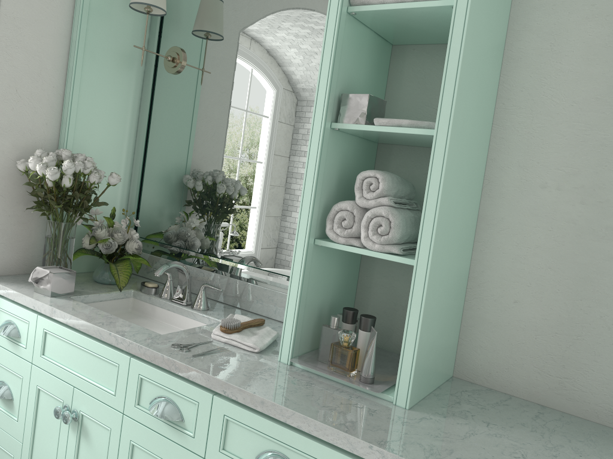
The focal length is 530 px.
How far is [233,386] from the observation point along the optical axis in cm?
163

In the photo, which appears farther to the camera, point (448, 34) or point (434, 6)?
point (448, 34)

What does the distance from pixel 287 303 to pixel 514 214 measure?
87cm

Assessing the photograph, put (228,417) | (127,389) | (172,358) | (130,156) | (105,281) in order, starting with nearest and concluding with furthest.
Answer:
1. (228,417)
2. (172,358)
3. (127,389)
4. (105,281)
5. (130,156)

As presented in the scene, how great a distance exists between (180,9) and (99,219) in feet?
3.98

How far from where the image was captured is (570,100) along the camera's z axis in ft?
5.94

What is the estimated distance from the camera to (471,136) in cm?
176

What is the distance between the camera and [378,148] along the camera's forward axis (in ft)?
7.20

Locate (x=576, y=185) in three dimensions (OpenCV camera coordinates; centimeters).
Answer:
(91, -7, 179)

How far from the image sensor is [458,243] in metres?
1.81

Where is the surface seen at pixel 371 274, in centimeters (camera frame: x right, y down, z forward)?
(27, 28, 219)

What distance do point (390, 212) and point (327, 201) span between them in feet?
0.91

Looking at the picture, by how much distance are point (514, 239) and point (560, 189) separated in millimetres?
230

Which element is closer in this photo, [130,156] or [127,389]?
[127,389]

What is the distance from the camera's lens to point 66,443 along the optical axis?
2088mm

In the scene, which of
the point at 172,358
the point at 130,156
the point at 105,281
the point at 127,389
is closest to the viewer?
the point at 172,358

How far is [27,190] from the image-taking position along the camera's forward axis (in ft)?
8.46

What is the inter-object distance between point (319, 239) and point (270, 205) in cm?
65

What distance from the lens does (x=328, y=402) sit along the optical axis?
160 cm

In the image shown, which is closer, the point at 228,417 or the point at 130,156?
the point at 228,417

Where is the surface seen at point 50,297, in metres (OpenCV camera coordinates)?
(-1.10, 0.39, 2.28)

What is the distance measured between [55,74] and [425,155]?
184 cm

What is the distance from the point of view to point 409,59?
2.13 meters
